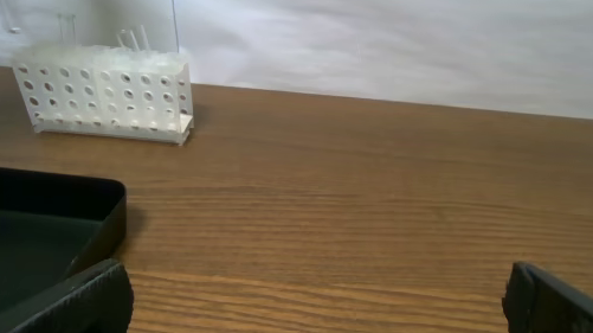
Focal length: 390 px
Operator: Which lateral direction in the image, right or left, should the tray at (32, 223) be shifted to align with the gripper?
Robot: right
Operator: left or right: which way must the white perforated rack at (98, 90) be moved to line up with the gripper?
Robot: right
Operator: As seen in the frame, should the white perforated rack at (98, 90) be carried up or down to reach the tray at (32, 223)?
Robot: down
